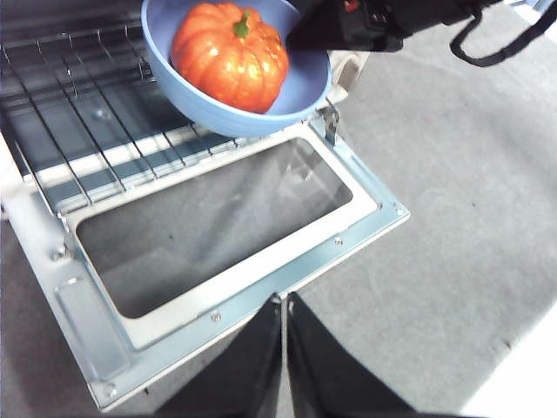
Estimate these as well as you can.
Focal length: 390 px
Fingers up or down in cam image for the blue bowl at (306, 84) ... up
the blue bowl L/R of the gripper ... right
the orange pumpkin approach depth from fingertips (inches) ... 7.0
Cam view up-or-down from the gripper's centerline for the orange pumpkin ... up
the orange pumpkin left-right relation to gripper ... left
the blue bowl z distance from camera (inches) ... 13.1
